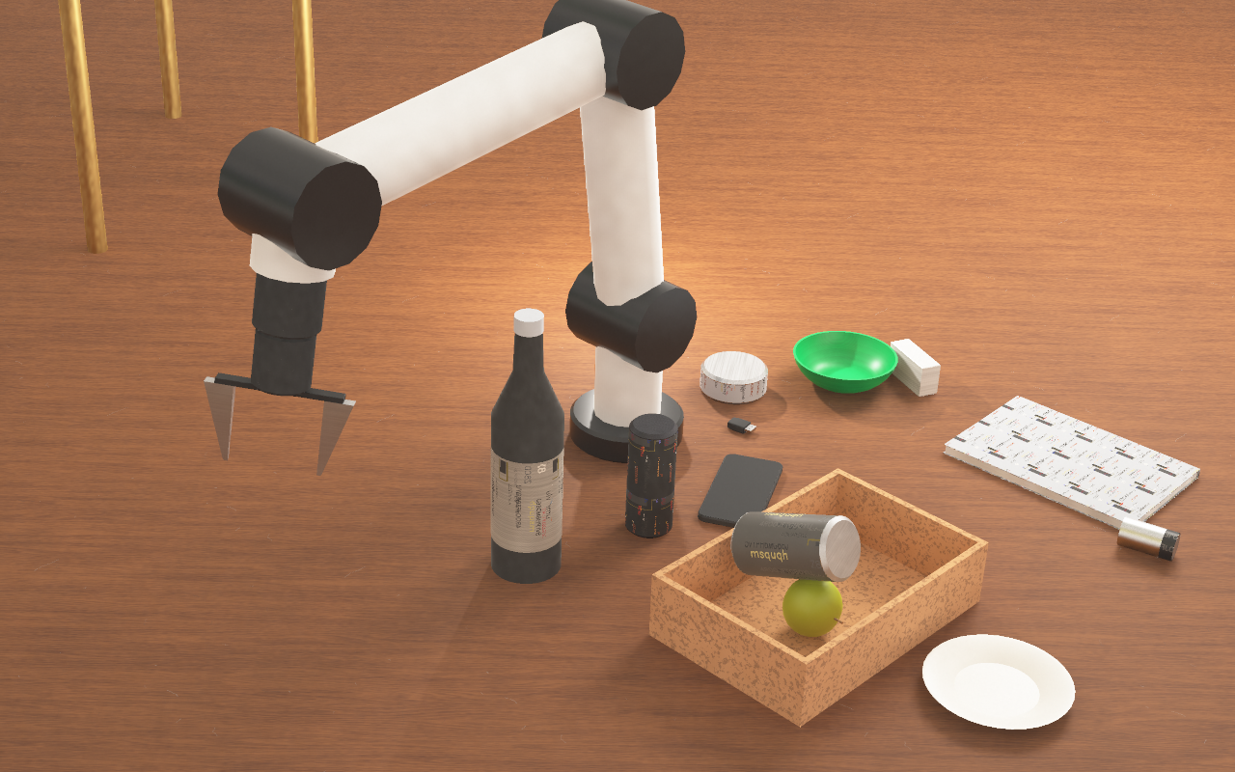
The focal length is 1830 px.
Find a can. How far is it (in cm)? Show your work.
Location: (733, 377)
Edges: (700, 377), (766, 377)
Apparent size = 766 - 700 = 66 px
Real size ~ 8.2 cm
Distance = focal length * real size / apparent size = 1830 * 8.2 / 66 = 227.4 cm
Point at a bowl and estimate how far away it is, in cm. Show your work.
Location: (844, 360)
Edges: (796, 362), (896, 362)
Apparent size = 896 - 796 = 100 px
Real size ~ 12.9 cm
Distance = focal length * real size / apparent size = 1830 * 12.9 / 100 = 236.1 cm
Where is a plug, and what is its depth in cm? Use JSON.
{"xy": [741, 426], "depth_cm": 223.2}
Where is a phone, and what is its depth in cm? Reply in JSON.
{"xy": [739, 489], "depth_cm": 210.7}
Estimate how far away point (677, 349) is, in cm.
213.8
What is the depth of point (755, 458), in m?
2.169
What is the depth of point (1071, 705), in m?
1.773
